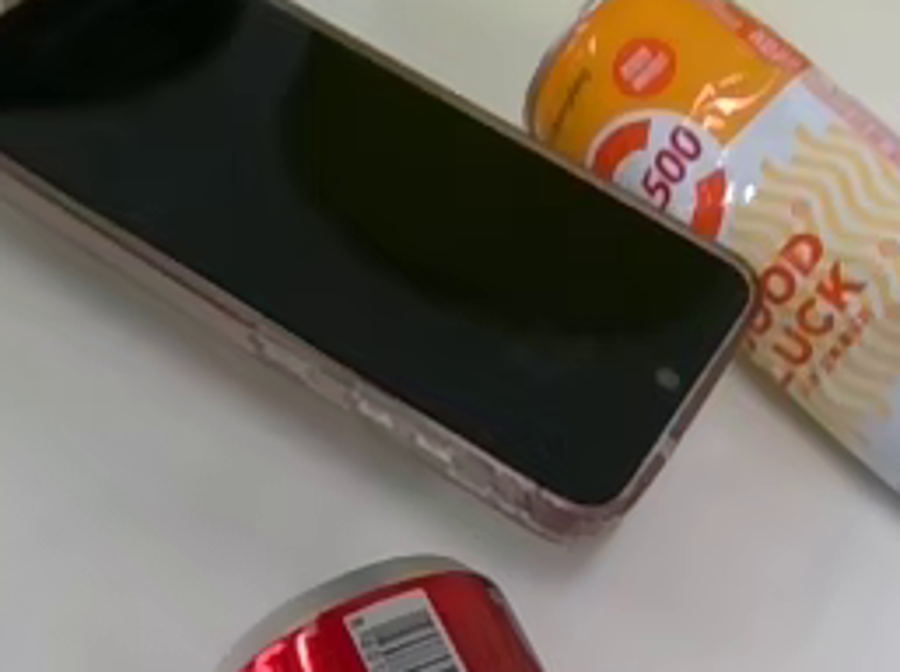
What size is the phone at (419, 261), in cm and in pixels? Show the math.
True size: about 16.1 cm
Edges: (1, 4), (684, 424)
Size in the image = sqrt((684 - 1)^2 + (424 - 4)^2) = 802 px
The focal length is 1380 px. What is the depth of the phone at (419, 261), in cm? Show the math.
Depth = focal length * true size / size in the image = 1380 * 16.1 / 802 = 27.7 cm
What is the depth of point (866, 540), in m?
0.288
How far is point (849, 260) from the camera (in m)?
0.271
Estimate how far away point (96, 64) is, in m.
0.275
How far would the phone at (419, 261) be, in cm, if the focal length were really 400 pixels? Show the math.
Depth = focal length * true size / size in the image = 400 * 16.1 / 802 = 8.0 cm
